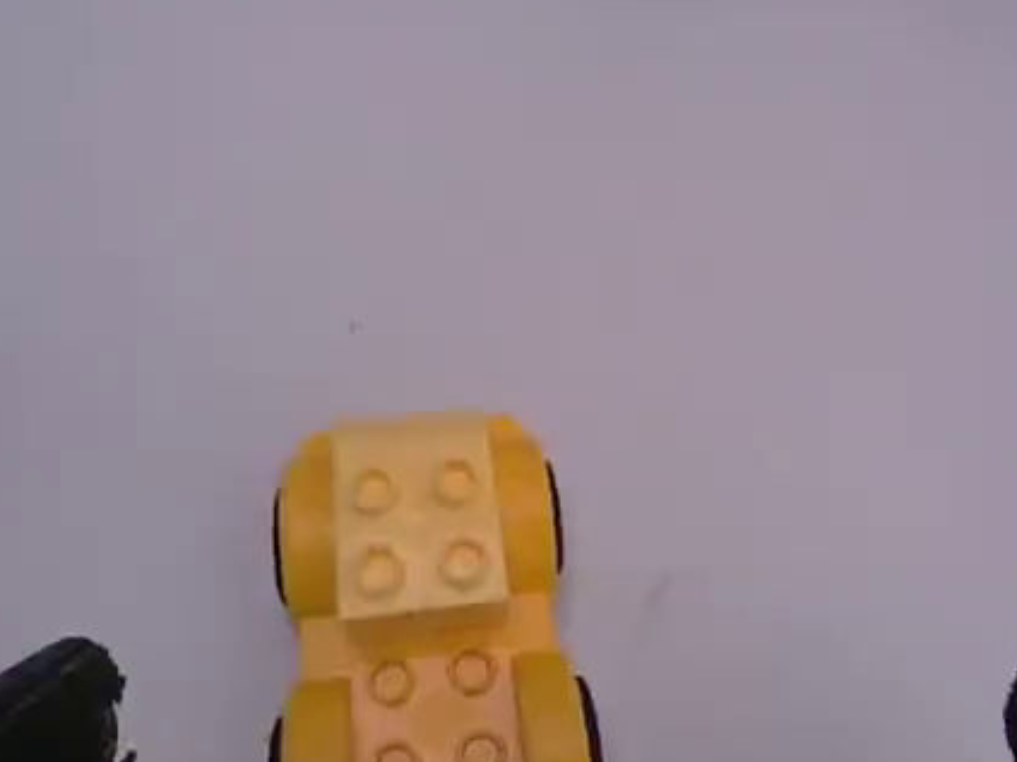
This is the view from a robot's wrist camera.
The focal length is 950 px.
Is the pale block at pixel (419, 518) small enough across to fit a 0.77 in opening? No.
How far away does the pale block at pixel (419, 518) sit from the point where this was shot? Roughly 18.3 cm.
